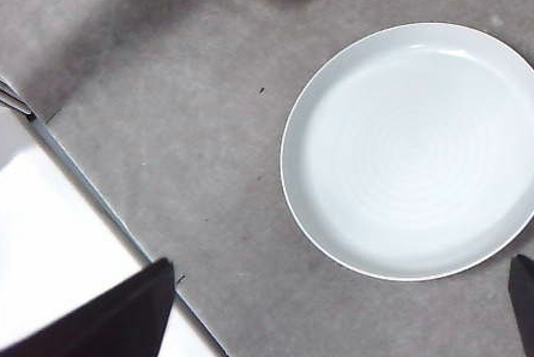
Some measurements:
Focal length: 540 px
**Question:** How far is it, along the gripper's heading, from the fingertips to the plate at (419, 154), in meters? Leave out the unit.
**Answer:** 0.240

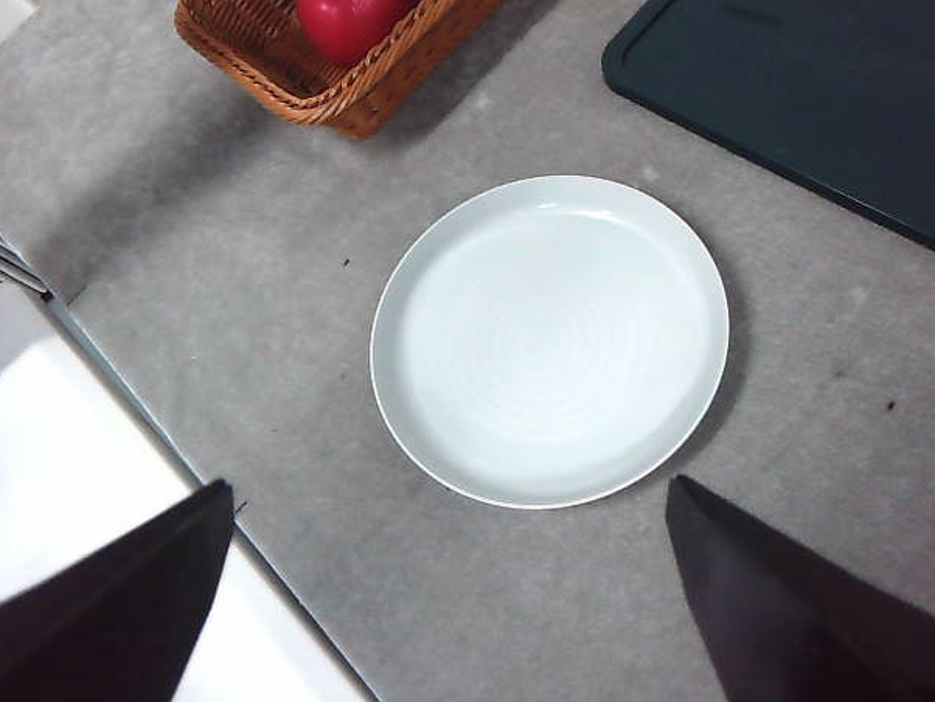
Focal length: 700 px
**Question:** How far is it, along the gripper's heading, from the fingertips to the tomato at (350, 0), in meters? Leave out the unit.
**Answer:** 0.393

